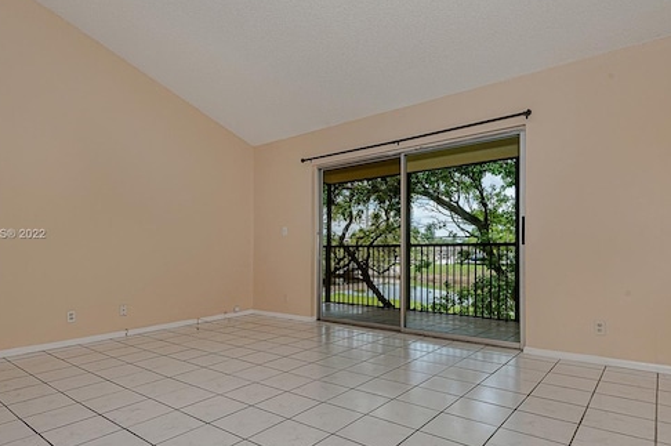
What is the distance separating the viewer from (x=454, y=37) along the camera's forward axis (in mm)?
3623

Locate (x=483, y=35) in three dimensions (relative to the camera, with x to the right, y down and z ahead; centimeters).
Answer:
(125, -159, 355)

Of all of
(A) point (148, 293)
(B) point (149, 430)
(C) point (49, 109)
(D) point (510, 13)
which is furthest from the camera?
(A) point (148, 293)

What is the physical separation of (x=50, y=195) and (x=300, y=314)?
328 centimetres

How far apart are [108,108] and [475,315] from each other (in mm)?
5341

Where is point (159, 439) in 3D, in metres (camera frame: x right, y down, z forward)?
(-0.92, 1.13, 2.01)

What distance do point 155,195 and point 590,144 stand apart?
458cm

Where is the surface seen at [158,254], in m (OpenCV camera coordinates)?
(-2.19, 0.39, 4.82)

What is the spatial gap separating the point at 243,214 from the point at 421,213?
2.61 meters

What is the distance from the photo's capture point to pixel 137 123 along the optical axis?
4674mm

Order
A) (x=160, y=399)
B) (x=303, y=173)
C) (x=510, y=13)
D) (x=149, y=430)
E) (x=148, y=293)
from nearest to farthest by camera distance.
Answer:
(x=149, y=430), (x=160, y=399), (x=510, y=13), (x=148, y=293), (x=303, y=173)

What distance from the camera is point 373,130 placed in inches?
198

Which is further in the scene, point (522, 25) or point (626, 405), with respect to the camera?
point (522, 25)

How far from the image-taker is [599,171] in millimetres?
3599

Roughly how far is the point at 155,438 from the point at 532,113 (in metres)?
4.00

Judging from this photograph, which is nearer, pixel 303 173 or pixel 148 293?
pixel 148 293

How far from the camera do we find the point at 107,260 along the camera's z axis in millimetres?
4312

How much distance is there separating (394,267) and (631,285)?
8.50 feet

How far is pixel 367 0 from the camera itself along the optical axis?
334 cm

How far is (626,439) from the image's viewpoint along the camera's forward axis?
2.14m

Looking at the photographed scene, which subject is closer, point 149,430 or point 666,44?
point 149,430

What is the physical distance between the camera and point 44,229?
382 centimetres

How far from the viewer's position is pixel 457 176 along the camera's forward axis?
5.25 m
